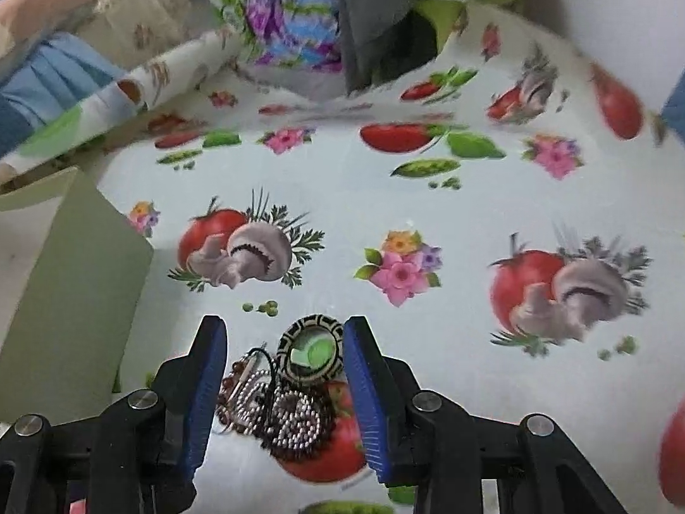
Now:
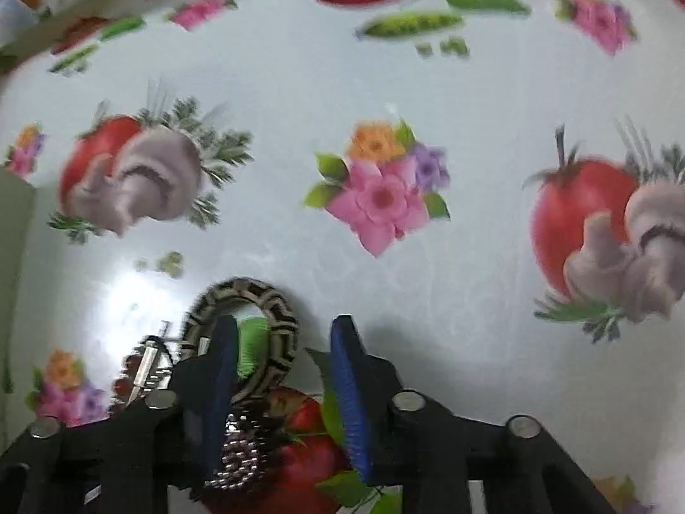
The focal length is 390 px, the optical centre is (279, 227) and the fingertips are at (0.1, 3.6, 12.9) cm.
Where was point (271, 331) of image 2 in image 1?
[336, 344]
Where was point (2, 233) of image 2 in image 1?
[131, 277]
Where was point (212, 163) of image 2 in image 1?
[297, 248]
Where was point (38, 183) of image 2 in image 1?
[155, 246]
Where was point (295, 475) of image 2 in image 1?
[343, 437]
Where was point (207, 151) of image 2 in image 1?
[294, 240]
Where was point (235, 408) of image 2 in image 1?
[307, 390]
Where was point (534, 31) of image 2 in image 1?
[506, 169]
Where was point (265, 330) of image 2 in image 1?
[333, 344]
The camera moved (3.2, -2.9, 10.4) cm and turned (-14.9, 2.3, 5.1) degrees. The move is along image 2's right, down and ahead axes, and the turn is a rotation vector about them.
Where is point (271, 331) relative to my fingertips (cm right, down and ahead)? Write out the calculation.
Same point in image 1: (336, 344)
Lens distortion: small
Without the rotation = (336, 344) rotated by (14.9, -2.3, -5.1) degrees = (323, 235)
Parallax in y = 235 - 331 = -96 px
Pixels from centre = 235 - 227 = 8 px
Depth = (focal length · move down - pixels from centre · move ahead) / parallax = (390 · (-2.9) - 8 · 10.4) / (-96) = (-1131 - 83.2) / (-96) = -1214.2 / (-96) = 12.6 cm
Right of the camera = (x - centre x) · depth / focal length = (271 - 279) · 12.6 / 390 = -0.3 cm
Down from the camera = (y - centre y) · depth / focal length = (331 - 227) · 12.6 / 390 = 3.4 cm
From the fingertips = (right, down, depth) - fingertips = (-0.3, 3.4, 12.6) - (0.1, 3.6, 12.9) = (-0.4, -0.2, -0.3) cm
Is that point where the fingertips would close? yes
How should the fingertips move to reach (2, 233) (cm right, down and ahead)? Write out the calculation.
Same point in image 1: (131, 277)
Lens distortion: too large to triangulate
Estimated depth ≈ 18.4 cm
Right of the camera ≈ -16.0 cm
Down from the camera ≈ 0.4 cm
From the fingertips = (right, down, depth) - fingertips = (-16.0, 0.4, 18.4) - (0.1, 3.6, 12.9) = (-16.1, -3.2, 5.5) cm
Is that point where the fingertips would close? no
